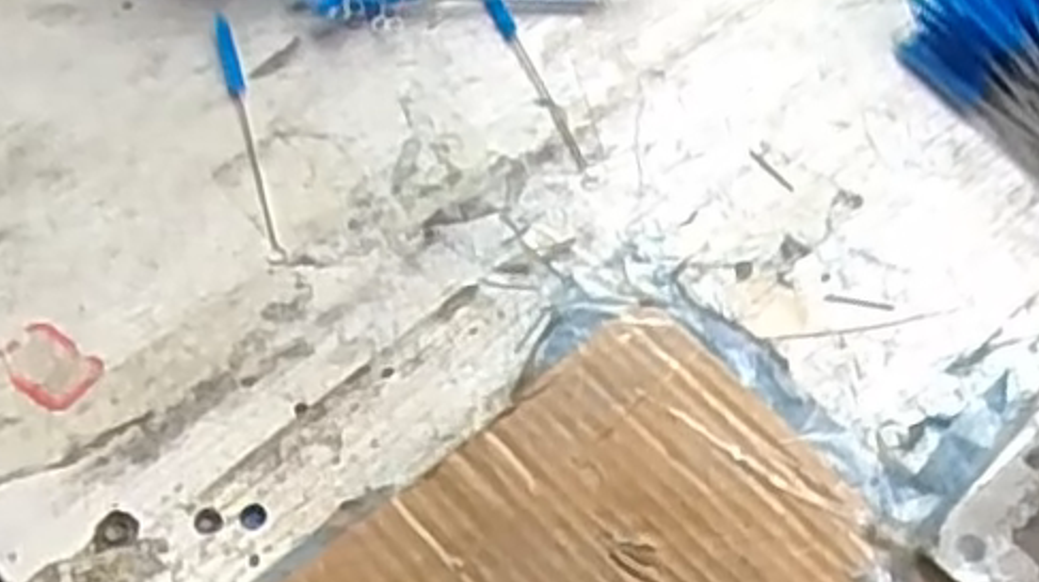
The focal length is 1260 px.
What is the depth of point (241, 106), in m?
0.49
